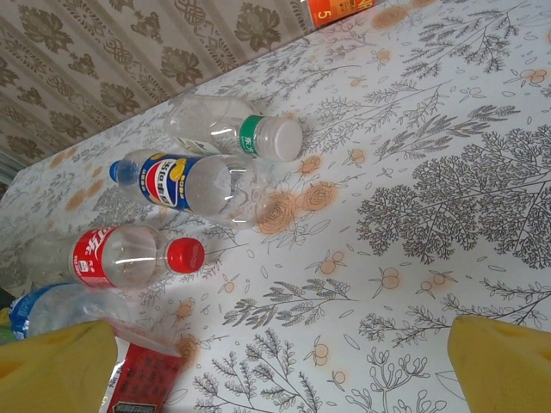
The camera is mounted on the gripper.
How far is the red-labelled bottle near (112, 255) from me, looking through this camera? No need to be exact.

0.30 metres

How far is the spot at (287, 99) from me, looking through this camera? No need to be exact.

0.39 metres

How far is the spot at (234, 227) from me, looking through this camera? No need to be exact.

0.30 metres

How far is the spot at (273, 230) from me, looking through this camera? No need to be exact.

0.30 metres

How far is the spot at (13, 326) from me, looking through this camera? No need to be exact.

0.30 metres

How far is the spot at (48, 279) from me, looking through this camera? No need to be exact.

0.38 metres

